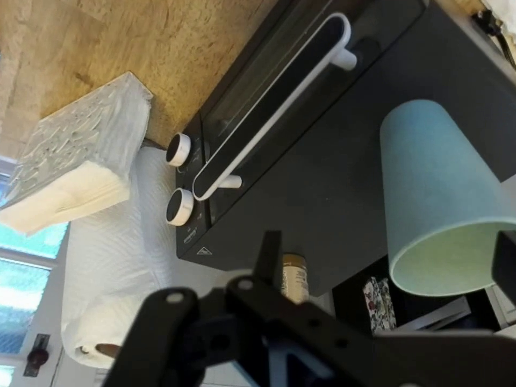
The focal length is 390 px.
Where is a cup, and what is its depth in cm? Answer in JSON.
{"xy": [442, 188], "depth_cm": 23.2}
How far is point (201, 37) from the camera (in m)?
0.460
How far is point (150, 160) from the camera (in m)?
0.540
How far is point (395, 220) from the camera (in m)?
0.247
